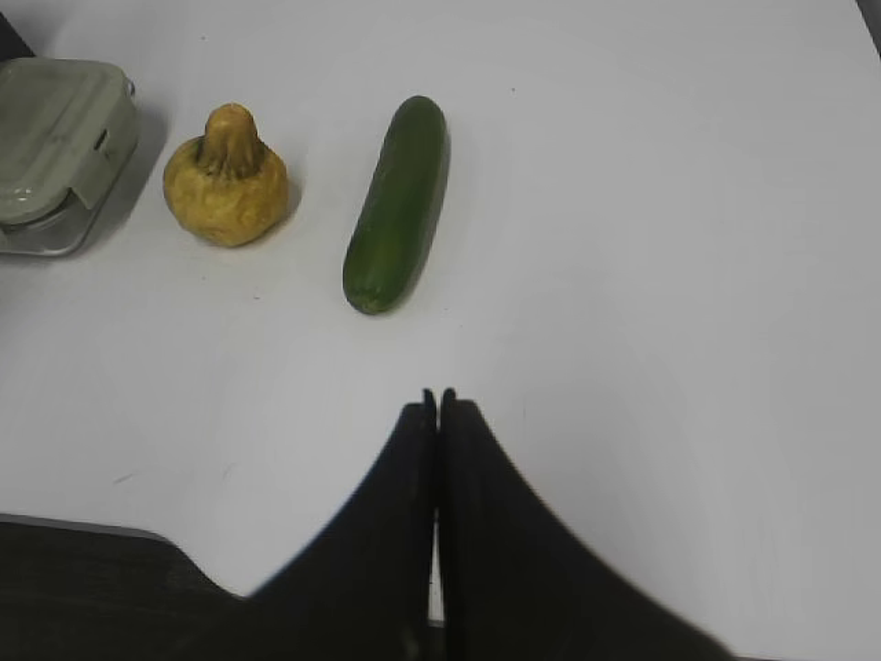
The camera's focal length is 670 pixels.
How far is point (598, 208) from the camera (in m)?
0.442
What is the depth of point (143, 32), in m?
0.566
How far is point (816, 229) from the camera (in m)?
0.427
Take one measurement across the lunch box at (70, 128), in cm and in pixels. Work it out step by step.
Real size ~ 13.0 cm
Opposite edges: (70, 59), (70, 251)
Size in the image = 251 - 59 = 192 px
